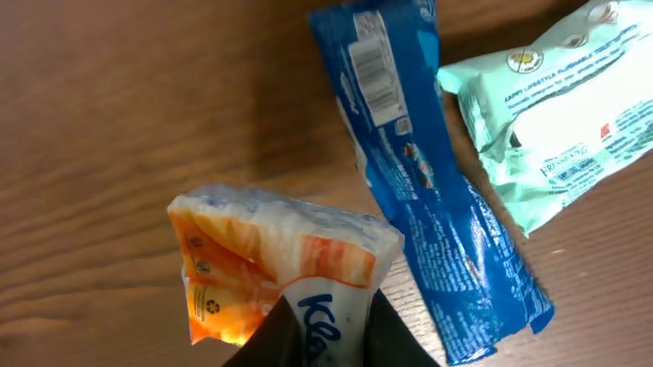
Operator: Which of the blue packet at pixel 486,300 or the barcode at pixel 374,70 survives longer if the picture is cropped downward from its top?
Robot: the blue packet
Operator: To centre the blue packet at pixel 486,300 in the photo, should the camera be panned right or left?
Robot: right
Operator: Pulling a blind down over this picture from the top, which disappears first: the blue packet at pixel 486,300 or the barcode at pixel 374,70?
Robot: the barcode
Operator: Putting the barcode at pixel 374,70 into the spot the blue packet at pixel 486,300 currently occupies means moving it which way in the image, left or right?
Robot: right
